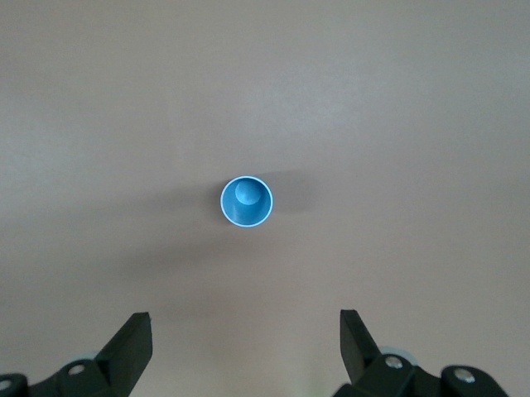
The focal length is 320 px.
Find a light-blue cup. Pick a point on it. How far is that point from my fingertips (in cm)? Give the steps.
Where the fingertips would meet: at (246, 316), depth ≈ 16.4 cm
Light-blue cup: at (247, 200), depth ≈ 57.8 cm
Forward = object depth − fingertip depth = 57.8 − 16.4 = 41.4 cm
Right of the fingertips ≈ -2.5 cm
Down from the fingertips ≈ -5.8 cm
Distance = √(forward² + right² + down²) = √(41.4² + (-2.5)² + (-5.8)²) = 41.9 cm
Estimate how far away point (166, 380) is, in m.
0.644
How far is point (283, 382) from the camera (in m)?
0.650
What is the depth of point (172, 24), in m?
0.522
